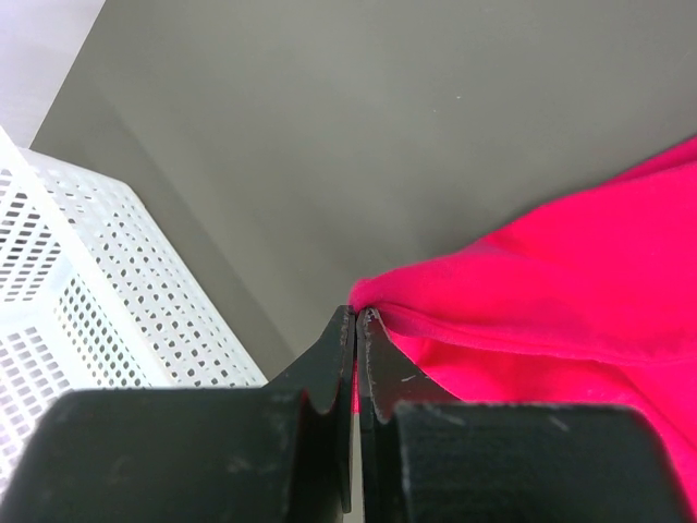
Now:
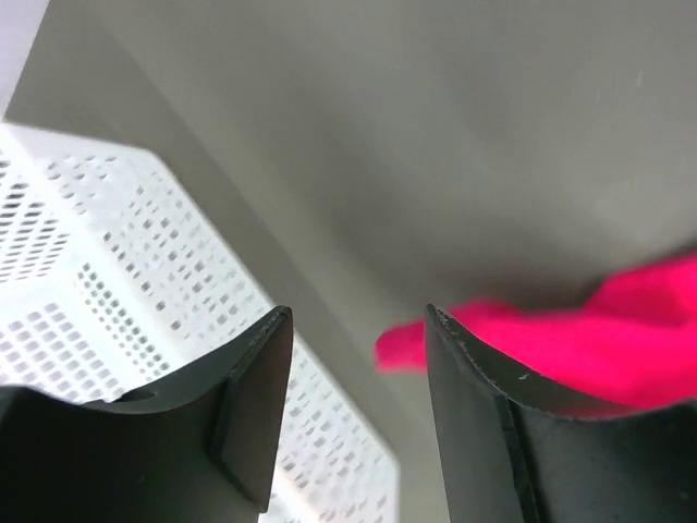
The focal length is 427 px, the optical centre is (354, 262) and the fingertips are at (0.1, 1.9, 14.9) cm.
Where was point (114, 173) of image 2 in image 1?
[97, 197]
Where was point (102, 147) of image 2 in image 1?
[88, 175]
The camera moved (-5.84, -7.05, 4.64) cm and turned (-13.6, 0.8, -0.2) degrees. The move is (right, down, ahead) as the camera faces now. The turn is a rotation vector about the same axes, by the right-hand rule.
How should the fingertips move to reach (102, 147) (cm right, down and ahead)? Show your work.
In image 1: (88, 175)
Lens distortion: small
Without the rotation = (88, 175) rotated by (13.6, -0.8, 0.2) degrees = (58, 59)
Disparity in y = 59 − 147 = -88 px
Pixels from centre = 59 − 262 = -203 px
Depth = (focal length × move down − pixels from centre × move ahead) / disparity = (427 × (-7.05) − (-203) × 4.64) / (-88) = (-3010.35 − (-941.92)) / (-88) = -2068.43 / (-88) = 23.5 cm
Right of the camera = (x − centre x) × depth / focal length = (102 − 354) × 23.5 / 427 = -13.9 cm
Down from the camera = (y − centre y) × depth / focal length = (147 − 262) × 23.5 / 427 = -6.3 cm
Offset = (right, down, depth) − fingertips = (-13.9, -6.3, 23.5) − (0.1, 1.9, 14.9) = (-14.0, -8.2, 8.6) cm
Between the fingers? no
